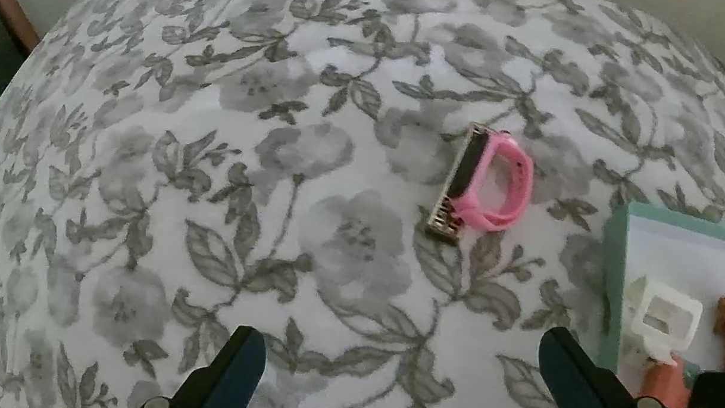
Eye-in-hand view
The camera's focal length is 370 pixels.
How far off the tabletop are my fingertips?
About 6.9 cm.
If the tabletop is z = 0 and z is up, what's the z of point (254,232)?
About 0.0 cm.
